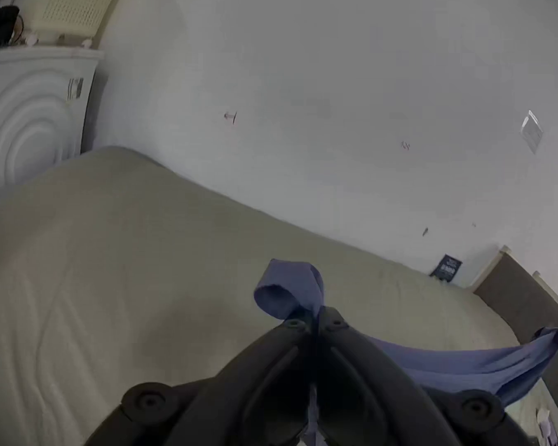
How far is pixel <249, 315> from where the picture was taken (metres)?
0.44
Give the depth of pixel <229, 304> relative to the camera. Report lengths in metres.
0.45
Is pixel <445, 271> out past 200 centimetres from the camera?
No
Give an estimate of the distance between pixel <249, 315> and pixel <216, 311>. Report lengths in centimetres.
6
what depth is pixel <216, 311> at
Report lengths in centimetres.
42
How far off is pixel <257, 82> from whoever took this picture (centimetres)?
72
